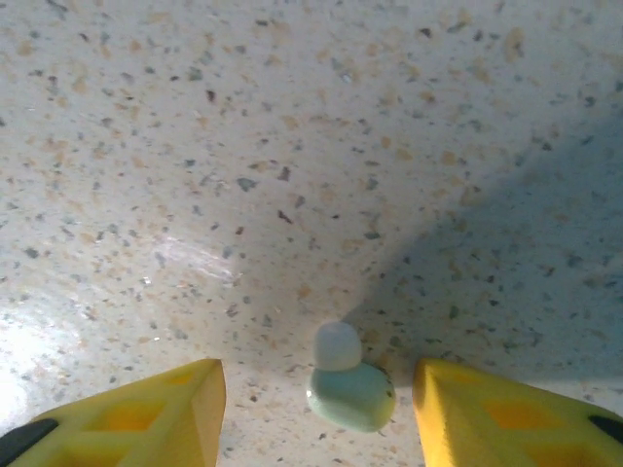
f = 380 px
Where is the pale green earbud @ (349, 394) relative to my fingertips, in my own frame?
0.8 cm to the right, 0.3 cm down, 0.2 cm back.
